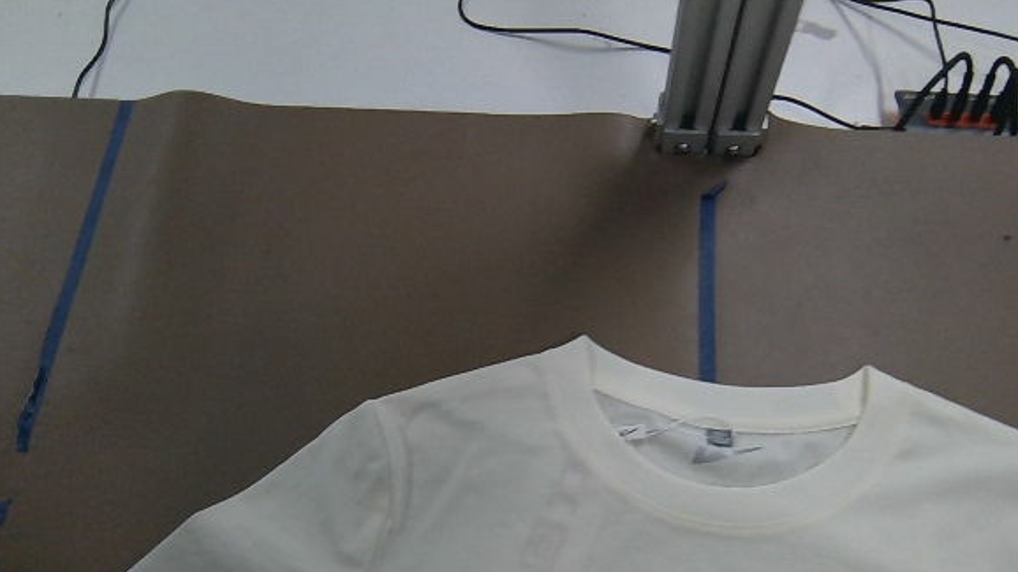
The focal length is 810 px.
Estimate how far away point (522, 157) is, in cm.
53.8
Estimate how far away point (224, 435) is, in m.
0.473
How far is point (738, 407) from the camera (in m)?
0.469
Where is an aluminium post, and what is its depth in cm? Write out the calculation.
Location: (726, 64)
Edge pixels: (669, 49), (781, 72)
Apparent size = √((781 - 669)² + (72 - 49)²) = 114 px
Physical size ≈ 6.6 cm
Distance from the camera = focal length · physical size / apparent size = 810 · 6.6 / 114 = 46.9 cm
